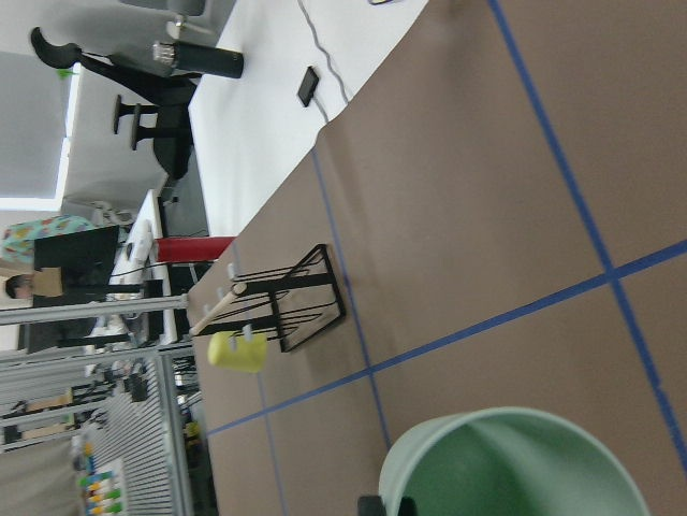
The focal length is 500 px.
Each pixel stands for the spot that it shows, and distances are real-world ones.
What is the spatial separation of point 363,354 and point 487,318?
10.21 inches

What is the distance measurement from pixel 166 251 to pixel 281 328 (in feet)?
1.633

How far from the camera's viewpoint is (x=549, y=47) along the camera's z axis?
1.631ft

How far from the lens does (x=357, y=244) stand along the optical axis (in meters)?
0.779

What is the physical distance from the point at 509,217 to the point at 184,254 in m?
1.005

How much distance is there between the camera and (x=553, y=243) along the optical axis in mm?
504

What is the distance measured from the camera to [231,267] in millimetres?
798

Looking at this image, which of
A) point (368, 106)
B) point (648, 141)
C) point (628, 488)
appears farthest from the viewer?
point (368, 106)

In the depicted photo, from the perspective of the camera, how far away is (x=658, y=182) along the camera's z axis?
1.381ft

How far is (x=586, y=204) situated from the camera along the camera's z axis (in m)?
0.474

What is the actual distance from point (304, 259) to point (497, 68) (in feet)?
1.543

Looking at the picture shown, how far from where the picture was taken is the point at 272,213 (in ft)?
3.348

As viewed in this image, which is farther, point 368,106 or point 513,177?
point 368,106

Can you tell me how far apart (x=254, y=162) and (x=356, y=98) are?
0.604 m

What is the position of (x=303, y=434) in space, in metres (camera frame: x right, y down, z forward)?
(-0.077, 0.340, 0.942)

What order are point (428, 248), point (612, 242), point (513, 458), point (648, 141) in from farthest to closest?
point (428, 248) → point (612, 242) → point (648, 141) → point (513, 458)

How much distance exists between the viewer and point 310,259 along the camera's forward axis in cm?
89.1

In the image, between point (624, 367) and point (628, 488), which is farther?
point (624, 367)

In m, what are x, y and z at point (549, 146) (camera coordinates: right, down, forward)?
(0.209, -0.111, 0.503)

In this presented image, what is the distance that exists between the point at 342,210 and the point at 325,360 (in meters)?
0.267

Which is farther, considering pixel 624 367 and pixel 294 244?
pixel 294 244

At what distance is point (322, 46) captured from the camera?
1.033m

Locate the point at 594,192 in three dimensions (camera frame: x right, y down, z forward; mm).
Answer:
(236, -60, 467)
